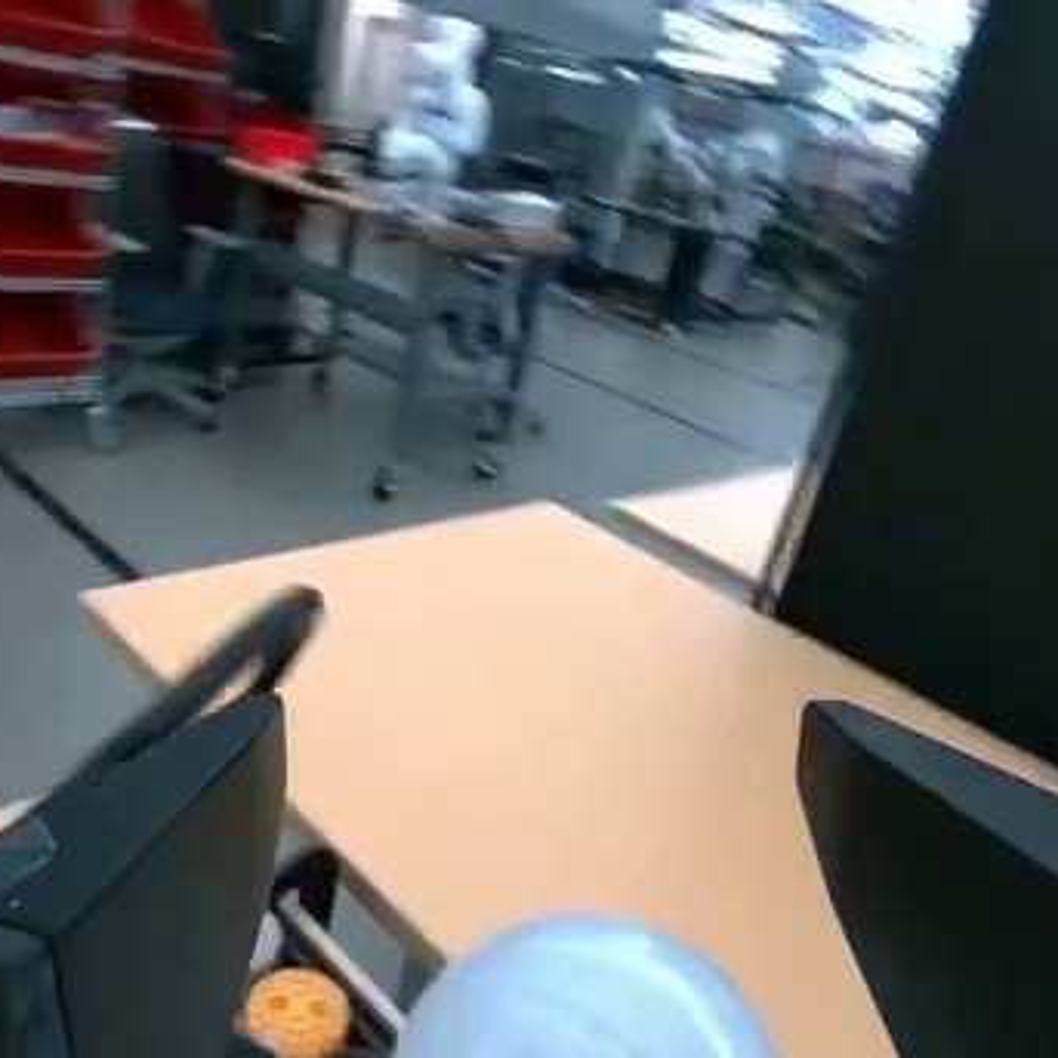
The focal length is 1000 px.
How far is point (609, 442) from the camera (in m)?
4.55
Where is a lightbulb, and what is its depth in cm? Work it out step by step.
Pixel: (581, 1016)
Opposite edges: (414, 1011), (751, 1011)
Size in the image = 751 - 414 = 337 px
Real size: about 4.8 cm
Depth = focal length * real size / size in the image = 1000 * 4.8 / 337 = 14.2 cm
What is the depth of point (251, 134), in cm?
393.2
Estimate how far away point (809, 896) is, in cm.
79.4
